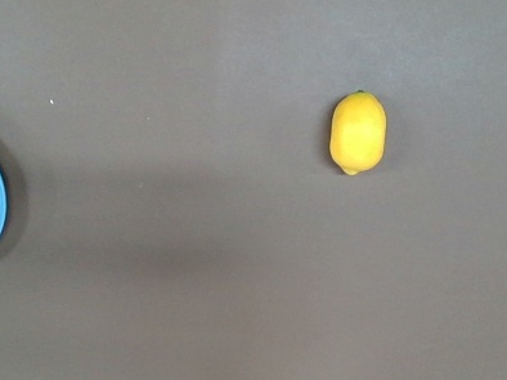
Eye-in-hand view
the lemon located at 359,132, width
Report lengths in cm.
Somewhere near 6.0 cm.
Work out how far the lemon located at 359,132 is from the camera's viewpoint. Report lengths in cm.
It's roughly 53.0 cm from the lens.
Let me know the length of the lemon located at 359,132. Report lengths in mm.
around 89 mm
